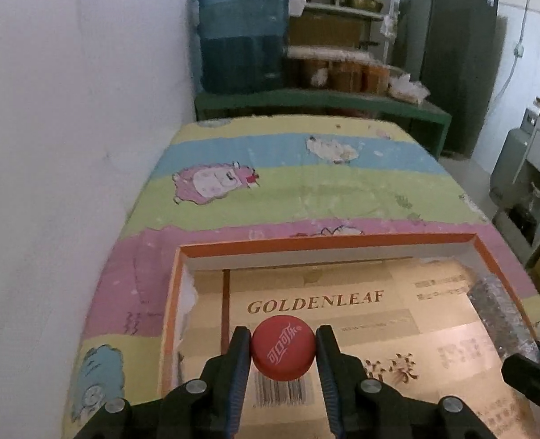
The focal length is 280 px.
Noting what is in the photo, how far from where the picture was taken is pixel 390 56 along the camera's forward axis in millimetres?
1586

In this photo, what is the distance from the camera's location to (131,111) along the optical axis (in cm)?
33.0

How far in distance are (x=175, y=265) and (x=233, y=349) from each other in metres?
0.12

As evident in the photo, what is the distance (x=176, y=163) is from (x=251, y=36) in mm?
497

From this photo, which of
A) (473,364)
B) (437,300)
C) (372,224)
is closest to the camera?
(473,364)

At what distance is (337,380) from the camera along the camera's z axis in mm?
74

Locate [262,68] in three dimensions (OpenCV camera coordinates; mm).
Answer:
(-27, -441, 708)

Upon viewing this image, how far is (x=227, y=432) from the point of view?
5.8 centimetres

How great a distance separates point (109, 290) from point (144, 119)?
27.5 cm

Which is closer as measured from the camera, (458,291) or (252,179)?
(458,291)

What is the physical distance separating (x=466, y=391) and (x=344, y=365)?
15.5cm

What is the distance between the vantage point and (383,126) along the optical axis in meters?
0.56

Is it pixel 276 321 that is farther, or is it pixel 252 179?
pixel 252 179

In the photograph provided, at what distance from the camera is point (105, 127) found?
0.26 metres

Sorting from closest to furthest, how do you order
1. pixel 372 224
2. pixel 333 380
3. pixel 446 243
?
1. pixel 333 380
2. pixel 446 243
3. pixel 372 224

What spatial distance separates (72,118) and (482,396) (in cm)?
43.0

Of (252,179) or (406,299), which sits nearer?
(406,299)

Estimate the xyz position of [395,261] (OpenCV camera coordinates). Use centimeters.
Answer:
(12.1, 3.8, 24.3)

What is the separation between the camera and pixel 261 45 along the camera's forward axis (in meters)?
0.67

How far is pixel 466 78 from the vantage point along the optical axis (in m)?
1.40

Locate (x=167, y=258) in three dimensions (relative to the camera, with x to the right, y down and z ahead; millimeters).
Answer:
(-100, 35, 252)

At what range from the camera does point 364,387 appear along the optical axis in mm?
68

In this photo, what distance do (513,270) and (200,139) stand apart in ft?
1.77
